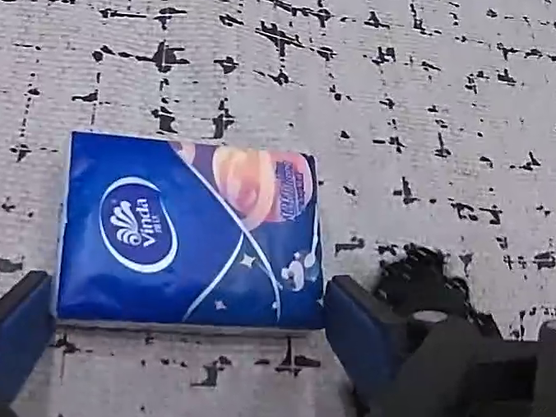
Moving sideways, through which edge could the blue Vinda tissue pack leave the frame only after the longer trip: left or right?
A) right
B) left

A) right

To push the blue Vinda tissue pack off the nearer of the photo's left and right edges, which side of it do I poke, right or left?
A) left
B) right

B) right

